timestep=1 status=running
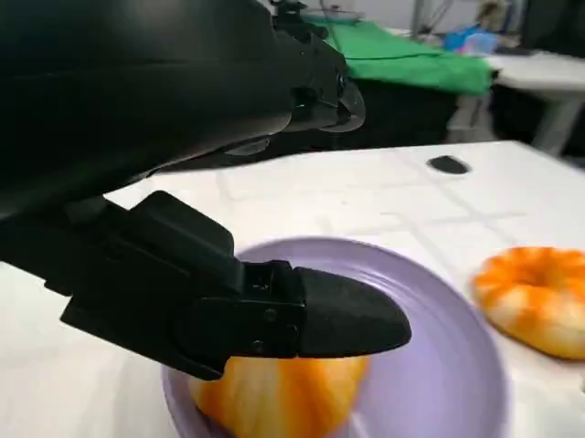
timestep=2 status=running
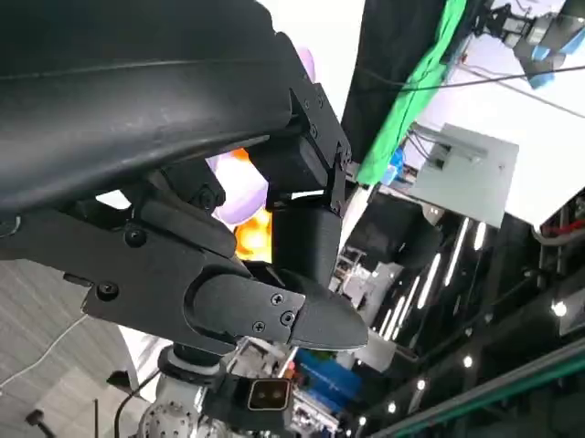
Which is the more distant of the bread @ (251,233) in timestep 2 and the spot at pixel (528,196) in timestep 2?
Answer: The spot at pixel (528,196) in timestep 2.
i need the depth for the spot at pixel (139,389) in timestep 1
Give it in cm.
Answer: 20.9 centimeters.
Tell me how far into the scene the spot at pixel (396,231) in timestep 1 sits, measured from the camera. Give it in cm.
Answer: 38.5 centimeters.
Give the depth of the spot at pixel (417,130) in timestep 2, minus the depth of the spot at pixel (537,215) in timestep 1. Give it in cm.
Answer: 109.0 centimeters.
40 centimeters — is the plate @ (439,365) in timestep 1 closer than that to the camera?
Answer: Yes.
